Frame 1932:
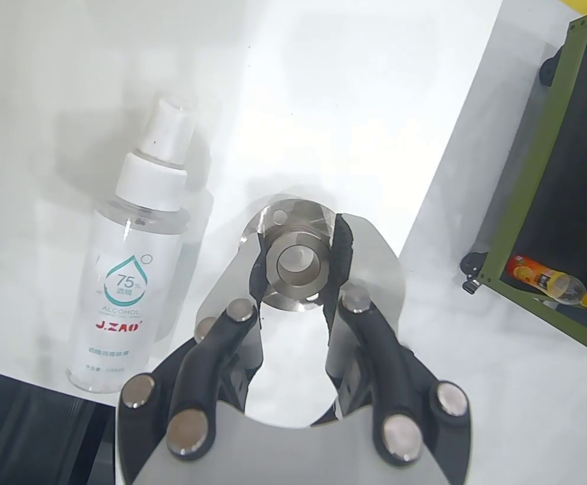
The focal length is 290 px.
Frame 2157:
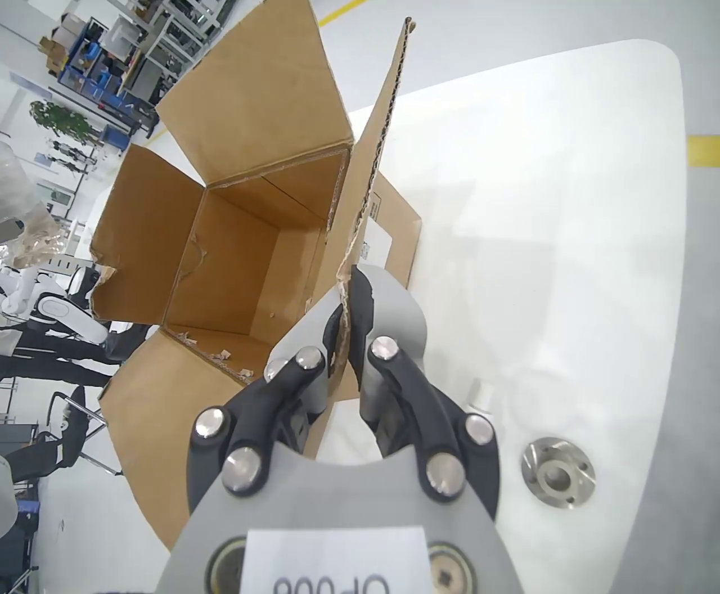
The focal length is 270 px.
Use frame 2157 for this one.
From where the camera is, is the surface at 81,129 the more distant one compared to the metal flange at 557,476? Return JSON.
{"result": true}
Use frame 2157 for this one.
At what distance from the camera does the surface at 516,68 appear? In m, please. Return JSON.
{"result_m": 0.335}
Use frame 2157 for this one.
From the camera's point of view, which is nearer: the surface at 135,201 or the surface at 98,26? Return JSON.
{"result": "surface at 135,201"}
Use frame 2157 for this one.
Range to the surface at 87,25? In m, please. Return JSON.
{"result_m": 3.695}
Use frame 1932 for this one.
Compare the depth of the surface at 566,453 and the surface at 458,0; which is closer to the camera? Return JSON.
{"result": "surface at 458,0"}
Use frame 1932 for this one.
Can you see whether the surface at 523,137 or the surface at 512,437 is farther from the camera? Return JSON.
{"result": "surface at 512,437"}
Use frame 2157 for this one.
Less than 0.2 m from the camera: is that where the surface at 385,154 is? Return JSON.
{"result": false}
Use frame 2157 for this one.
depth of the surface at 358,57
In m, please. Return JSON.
{"result_m": 1.606}
